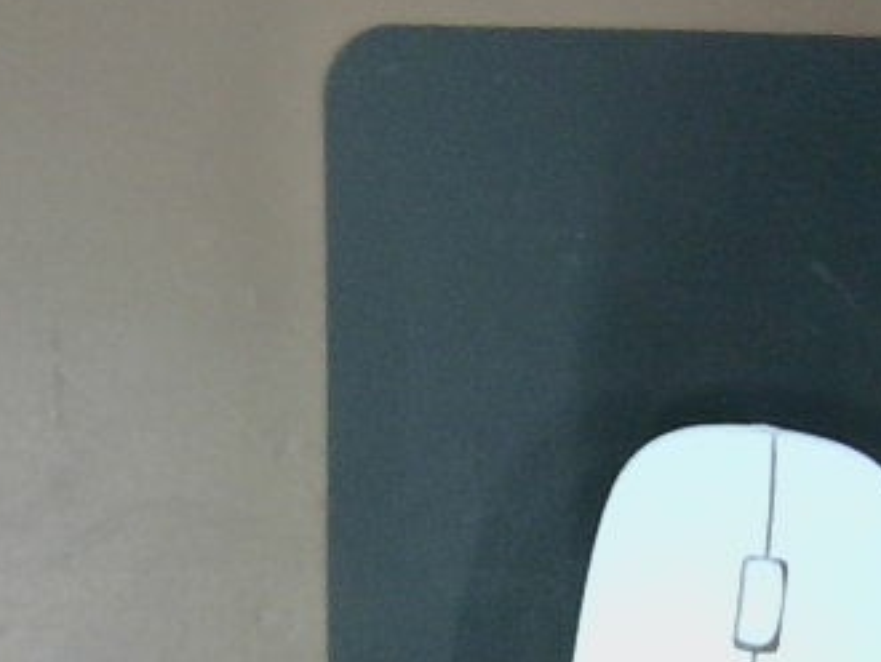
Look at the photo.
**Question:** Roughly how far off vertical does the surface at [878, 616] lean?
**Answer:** 77 deg

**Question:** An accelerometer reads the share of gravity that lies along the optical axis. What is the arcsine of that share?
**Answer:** 81 deg

